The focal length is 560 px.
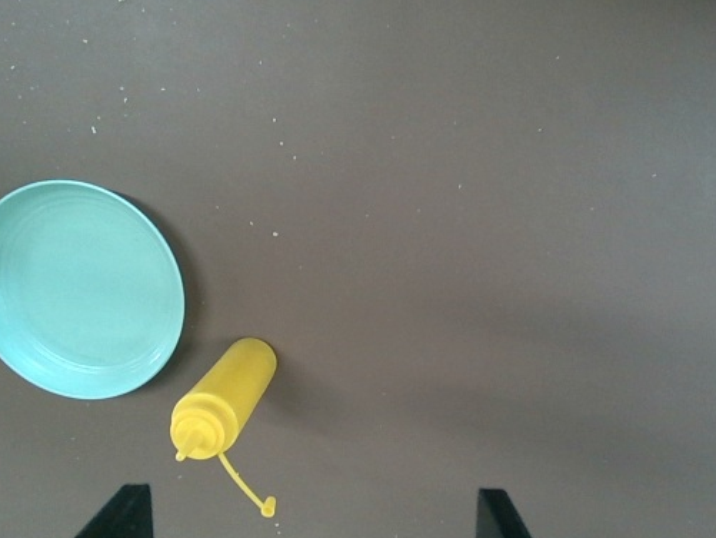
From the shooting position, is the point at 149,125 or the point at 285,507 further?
the point at 285,507

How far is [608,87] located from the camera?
44.7 centimetres

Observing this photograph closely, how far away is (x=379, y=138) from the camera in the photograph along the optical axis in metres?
0.47

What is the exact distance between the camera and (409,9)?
0.45m

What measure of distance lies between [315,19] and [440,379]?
32.3cm

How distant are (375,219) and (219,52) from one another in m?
0.19

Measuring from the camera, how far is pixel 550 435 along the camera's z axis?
19.84 inches

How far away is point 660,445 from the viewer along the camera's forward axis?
500 mm

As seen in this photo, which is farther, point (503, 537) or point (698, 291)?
point (698, 291)

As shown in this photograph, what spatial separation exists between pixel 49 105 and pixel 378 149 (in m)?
0.28

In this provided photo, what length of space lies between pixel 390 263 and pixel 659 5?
0.29 metres

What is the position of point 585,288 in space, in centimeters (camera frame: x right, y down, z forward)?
(19.6, 1.7, 47.7)

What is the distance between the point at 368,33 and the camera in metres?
0.45

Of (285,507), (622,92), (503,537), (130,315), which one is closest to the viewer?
(503,537)

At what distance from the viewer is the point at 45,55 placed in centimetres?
46.9

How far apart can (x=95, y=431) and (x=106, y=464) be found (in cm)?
3.7

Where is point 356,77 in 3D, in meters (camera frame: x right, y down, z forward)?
(-0.001, -0.155, 0.458)

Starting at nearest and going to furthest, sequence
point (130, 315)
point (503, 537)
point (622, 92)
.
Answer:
point (503, 537)
point (622, 92)
point (130, 315)

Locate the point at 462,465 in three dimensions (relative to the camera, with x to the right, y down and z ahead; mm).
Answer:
(99, 187, 516)

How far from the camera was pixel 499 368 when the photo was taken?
49.4 centimetres

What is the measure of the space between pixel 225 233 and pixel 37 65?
0.685ft

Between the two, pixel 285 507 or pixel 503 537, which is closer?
pixel 503 537

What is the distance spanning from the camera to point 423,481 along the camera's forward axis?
52.2 cm
